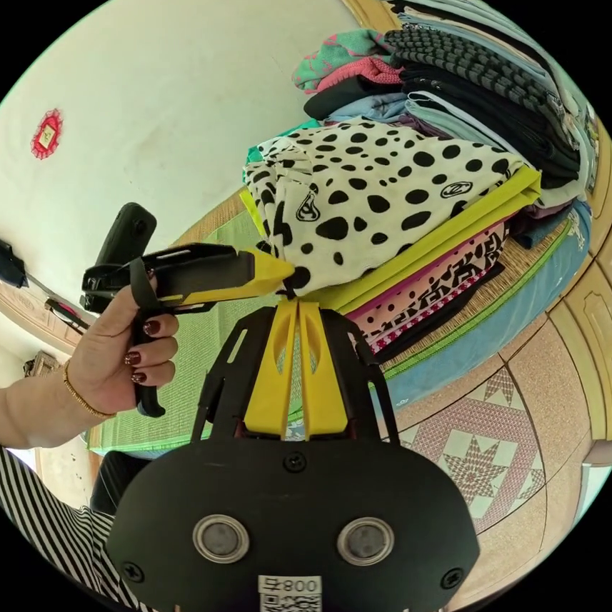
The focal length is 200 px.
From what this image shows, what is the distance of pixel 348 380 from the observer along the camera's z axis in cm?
7.5

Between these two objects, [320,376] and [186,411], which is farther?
[186,411]

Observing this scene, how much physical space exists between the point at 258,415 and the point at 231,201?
0.97 meters

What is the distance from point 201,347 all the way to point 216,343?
54mm

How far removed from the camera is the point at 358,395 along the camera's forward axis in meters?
0.07

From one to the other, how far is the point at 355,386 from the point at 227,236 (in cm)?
71.7

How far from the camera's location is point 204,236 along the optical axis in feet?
2.46

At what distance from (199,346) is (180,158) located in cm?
79.4

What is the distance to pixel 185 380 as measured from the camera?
397 mm

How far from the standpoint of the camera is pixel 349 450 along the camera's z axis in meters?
0.05

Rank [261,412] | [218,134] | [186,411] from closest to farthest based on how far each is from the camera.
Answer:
[261,412], [186,411], [218,134]

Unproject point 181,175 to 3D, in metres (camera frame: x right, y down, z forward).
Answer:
(-0.542, -0.581, 0.671)

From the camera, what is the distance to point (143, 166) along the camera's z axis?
21.81 inches

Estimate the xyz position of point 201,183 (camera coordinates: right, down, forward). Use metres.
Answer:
(-0.473, -0.564, 0.739)

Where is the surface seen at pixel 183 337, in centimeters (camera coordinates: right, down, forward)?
(-33.7, 8.6, 48.4)

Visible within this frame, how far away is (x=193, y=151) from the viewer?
0.61 metres

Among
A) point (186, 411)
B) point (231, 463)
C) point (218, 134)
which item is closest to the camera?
point (231, 463)

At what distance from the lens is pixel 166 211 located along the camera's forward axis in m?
0.77

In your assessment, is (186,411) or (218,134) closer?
(186,411)

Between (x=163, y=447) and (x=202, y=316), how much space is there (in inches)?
14.02

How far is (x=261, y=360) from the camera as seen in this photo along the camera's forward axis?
0.08 meters

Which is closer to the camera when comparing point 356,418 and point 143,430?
point 356,418

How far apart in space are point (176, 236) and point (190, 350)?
774 millimetres
